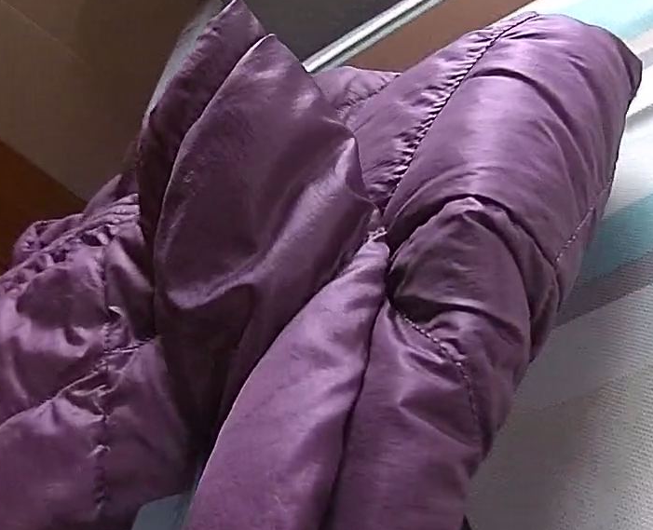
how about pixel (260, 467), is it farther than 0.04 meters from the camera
yes

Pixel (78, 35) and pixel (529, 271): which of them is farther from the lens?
pixel (78, 35)

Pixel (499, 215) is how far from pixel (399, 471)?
0.047 meters

